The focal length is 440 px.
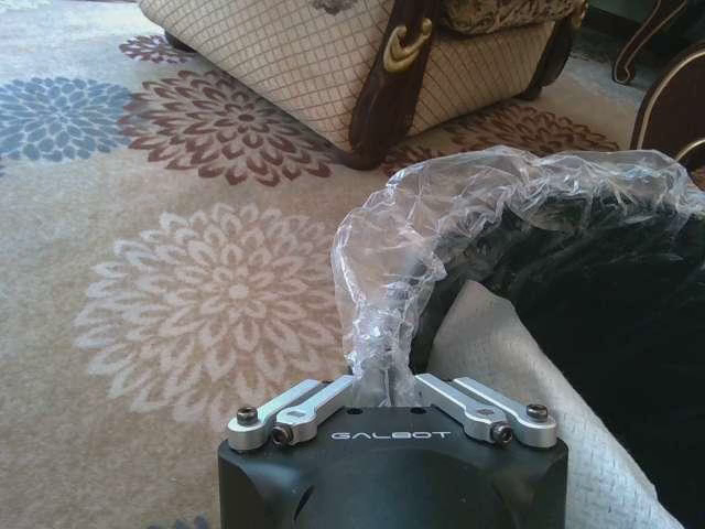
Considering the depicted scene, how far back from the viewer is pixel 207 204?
80.0 centimetres

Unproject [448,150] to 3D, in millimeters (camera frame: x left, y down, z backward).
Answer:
(-240, -305, -1102)

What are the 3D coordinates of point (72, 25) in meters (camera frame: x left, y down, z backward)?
(0.830, -0.719, -1.265)

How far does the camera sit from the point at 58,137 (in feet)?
2.859

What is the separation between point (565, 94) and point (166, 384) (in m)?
1.599

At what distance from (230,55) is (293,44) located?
220 mm

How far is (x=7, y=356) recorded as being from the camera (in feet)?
1.762

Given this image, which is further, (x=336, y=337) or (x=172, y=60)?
(x=172, y=60)

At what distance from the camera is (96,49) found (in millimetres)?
1183

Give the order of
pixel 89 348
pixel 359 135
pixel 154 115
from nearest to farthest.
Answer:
pixel 89 348 → pixel 359 135 → pixel 154 115

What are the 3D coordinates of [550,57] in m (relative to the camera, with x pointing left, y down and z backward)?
(-0.595, -0.647, -1.310)

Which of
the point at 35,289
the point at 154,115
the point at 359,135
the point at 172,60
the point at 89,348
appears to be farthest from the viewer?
the point at 172,60

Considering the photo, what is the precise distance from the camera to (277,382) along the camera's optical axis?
574mm

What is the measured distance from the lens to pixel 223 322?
24.67 inches

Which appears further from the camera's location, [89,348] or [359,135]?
[359,135]

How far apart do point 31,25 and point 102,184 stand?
32.54 inches

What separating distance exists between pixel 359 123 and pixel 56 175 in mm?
571

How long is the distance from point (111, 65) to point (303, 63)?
60.5 centimetres

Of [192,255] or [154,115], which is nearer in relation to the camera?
[192,255]

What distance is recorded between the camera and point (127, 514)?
0.444 metres

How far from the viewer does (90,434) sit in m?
0.491

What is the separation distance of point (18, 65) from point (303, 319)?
1.015 meters

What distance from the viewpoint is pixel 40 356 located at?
0.544m
